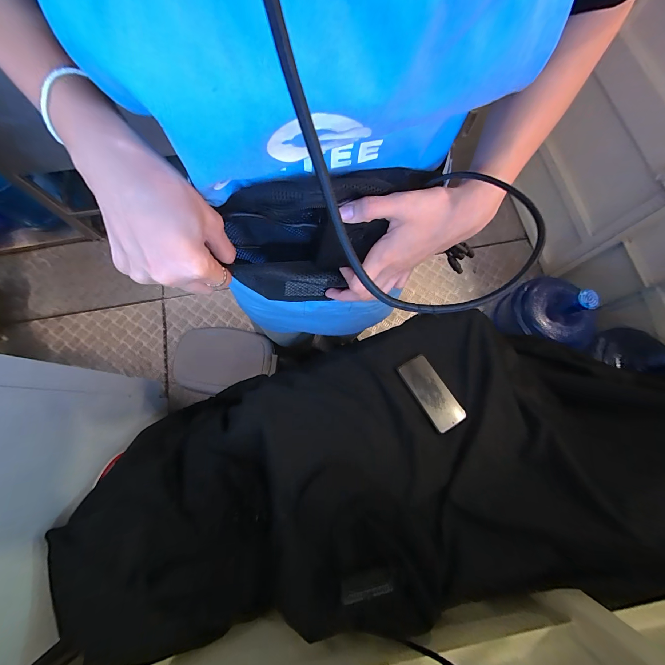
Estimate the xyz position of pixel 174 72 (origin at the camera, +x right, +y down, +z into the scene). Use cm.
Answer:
(-7.3, -12.1, 13.5)

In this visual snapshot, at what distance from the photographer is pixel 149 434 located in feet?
2.69

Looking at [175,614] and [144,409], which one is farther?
[144,409]

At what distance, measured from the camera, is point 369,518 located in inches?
20.70

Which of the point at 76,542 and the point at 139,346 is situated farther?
the point at 139,346

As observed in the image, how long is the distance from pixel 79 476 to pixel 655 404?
1305 mm

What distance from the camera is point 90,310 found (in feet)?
4.15

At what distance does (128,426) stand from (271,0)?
1009mm

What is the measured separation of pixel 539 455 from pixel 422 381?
0.25 metres

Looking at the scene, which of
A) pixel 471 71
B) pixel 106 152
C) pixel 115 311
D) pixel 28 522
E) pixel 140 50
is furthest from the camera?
pixel 115 311

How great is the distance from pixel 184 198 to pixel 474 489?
2.145 feet

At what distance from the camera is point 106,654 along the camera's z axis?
498 millimetres

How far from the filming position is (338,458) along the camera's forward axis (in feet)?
1.90

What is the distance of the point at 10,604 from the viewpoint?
1.606 ft

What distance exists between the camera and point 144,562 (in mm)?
565

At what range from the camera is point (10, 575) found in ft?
1.63

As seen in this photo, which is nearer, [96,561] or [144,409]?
[96,561]

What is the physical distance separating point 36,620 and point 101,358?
0.96 metres

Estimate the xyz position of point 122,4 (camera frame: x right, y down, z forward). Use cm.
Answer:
(-8.7, -13.6, 12.0)

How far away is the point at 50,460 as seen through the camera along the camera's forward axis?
23.44 inches

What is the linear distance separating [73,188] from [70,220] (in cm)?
13.7

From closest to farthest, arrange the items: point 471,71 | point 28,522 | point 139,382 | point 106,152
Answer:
point 471,71 → point 106,152 → point 28,522 → point 139,382

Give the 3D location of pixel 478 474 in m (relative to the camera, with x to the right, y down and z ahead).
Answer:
(0.284, 0.275, 0.564)
